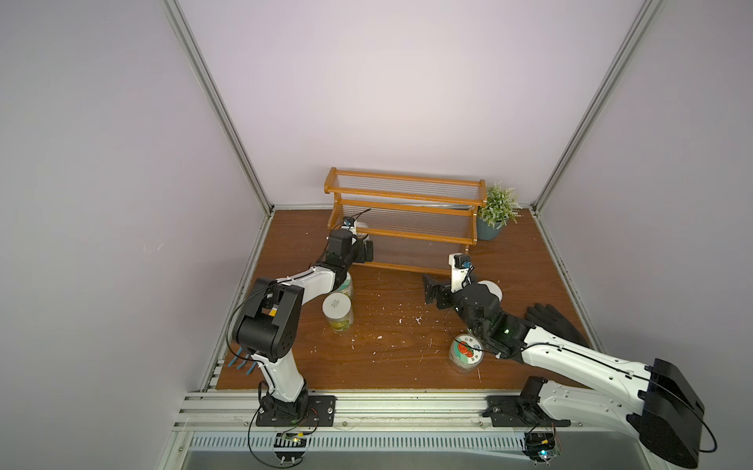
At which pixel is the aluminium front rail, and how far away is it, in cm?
(395, 414), 75.4 cm
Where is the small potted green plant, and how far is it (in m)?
(502, 208), 0.981 m
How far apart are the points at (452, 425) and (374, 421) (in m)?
0.201
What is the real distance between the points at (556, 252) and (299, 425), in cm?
107.4
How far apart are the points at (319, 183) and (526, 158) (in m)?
0.770
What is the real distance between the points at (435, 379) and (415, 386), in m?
0.061
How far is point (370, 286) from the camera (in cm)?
99.4
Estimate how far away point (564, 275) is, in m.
1.067
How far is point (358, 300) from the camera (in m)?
0.963
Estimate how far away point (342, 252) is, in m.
0.768
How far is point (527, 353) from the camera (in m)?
0.533
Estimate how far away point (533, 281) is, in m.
1.009
